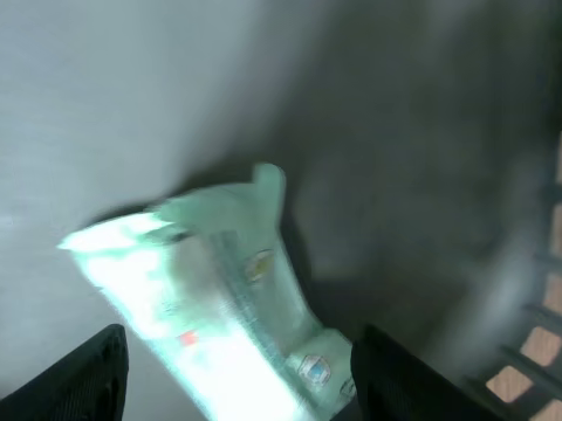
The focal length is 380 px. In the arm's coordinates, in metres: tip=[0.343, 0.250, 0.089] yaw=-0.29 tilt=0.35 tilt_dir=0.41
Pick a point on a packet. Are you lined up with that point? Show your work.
Packet: pixel (212, 310)
Spot straight below the gripper: (211, 294)
Offset right in the image ≈ 0.001 m
Offset up in the image ≈ -0.006 m
Image right, in the arm's axes = (cos(yaw), sin(yaw)) = (cos(-0.29), sin(-0.29)) = (0.958, -0.286)
Image up, in the arm's axes = (-sin(yaw), cos(yaw)) = (0.286, 0.958)
Move = offset right × image right + offset up × image up = 0.001 × (0.958, -0.286) + (-0.006) × (0.286, 0.958) = (-0.001, -0.006) m
Target = tip + move = (0.343, 0.250) + (-0.001, -0.006) = (0.342, 0.244) m
Length of the move = √((-0.001)² + (-0.006)²) = 0.006 m
Lined up (within 0.02 m)? 0.006 < 0.02, so yes
